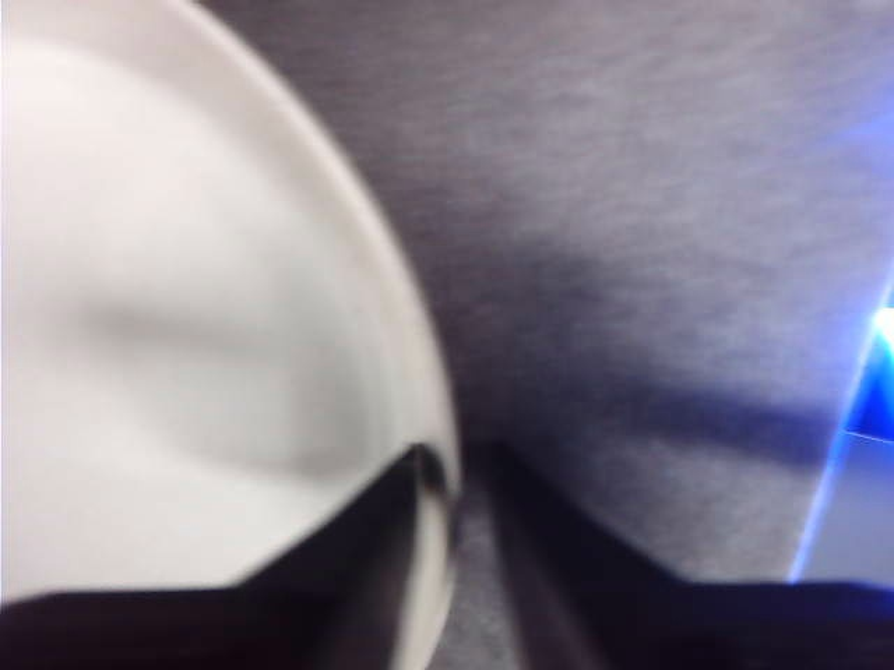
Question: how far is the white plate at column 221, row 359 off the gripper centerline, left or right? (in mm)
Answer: Roughly 53 mm to the left.

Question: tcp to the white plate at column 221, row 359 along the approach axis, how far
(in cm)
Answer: It's 1.6 cm.

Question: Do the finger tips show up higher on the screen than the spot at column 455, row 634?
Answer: Yes.

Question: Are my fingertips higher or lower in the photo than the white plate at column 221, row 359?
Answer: The fingertips are lower in the photo.

